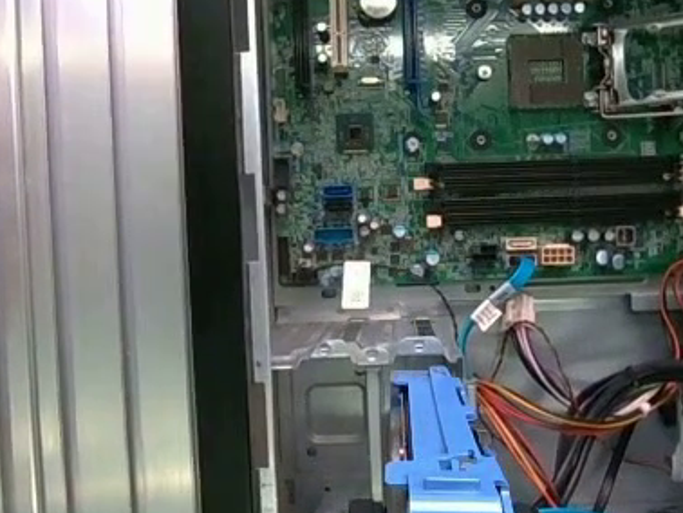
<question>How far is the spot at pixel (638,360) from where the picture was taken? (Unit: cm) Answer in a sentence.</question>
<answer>That's 41.4 cm.</answer>
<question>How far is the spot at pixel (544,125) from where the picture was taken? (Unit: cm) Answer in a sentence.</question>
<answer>That's 40.2 cm.</answer>
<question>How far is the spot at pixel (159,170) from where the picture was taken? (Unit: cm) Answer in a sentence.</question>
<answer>That's 43.9 cm.</answer>
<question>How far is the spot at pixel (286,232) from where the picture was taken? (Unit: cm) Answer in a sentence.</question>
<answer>That's 41.4 cm.</answer>
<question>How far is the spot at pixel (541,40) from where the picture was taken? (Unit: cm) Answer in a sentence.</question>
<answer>That's 39.8 cm.</answer>
